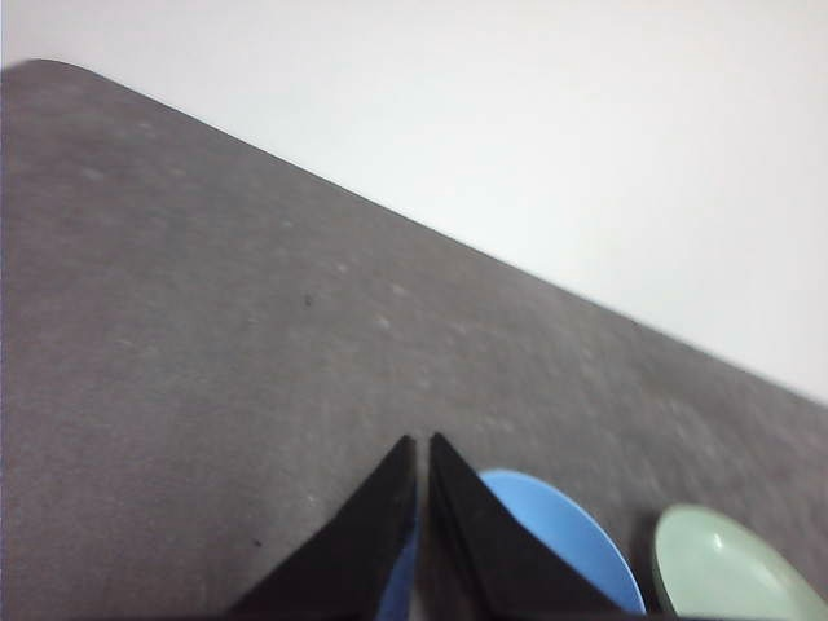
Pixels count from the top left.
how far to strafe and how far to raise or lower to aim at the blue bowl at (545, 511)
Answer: right 82 millimeters / down 198 millimeters
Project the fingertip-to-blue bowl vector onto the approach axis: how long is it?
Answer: 224 millimeters
